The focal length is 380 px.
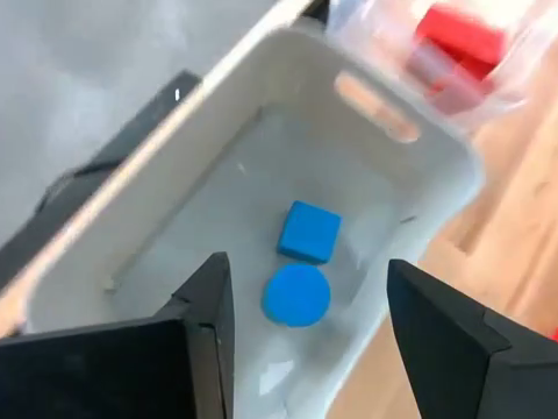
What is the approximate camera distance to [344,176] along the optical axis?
0.26 m

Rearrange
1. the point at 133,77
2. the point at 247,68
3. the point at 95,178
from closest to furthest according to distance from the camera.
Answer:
the point at 247,68, the point at 95,178, the point at 133,77

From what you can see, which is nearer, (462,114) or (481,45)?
(462,114)

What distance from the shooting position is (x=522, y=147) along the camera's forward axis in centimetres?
28.6

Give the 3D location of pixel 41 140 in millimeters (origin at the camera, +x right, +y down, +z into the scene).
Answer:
(-701, -205, 1166)

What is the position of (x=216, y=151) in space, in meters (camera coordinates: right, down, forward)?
(-0.039, -0.036, 0.242)

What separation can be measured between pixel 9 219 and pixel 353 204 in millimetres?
1170

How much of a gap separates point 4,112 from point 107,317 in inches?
48.98

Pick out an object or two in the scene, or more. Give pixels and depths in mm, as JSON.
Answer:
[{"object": "blue cube", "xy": [308, 231], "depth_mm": 221}, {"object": "blue round block", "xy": [297, 295], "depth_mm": 182}]

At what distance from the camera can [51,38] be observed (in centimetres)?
124.1

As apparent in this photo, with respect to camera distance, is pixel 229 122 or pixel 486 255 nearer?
pixel 229 122

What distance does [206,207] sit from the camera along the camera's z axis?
248 millimetres

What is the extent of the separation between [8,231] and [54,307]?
1.14 meters

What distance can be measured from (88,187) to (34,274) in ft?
1.39

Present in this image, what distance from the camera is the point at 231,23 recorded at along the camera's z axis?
132.1 centimetres

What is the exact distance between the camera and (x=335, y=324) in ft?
0.77

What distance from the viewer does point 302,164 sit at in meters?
0.26

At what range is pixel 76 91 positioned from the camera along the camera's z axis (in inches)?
47.69
